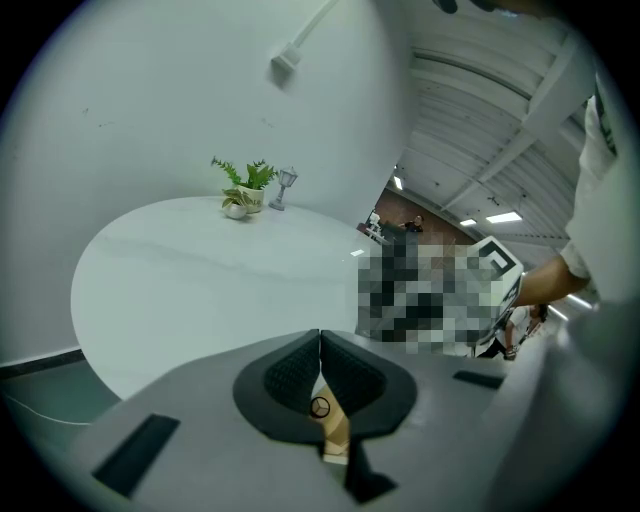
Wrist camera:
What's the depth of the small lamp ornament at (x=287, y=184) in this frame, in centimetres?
~60.4 cm

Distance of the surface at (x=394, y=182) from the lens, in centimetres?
~421.5 cm

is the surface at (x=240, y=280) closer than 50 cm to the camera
yep

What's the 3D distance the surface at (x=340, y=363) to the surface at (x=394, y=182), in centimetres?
~534.7 cm

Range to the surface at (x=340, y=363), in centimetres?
~7.9 cm

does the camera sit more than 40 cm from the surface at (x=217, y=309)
nope

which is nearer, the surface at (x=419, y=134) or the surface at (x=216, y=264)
the surface at (x=216, y=264)

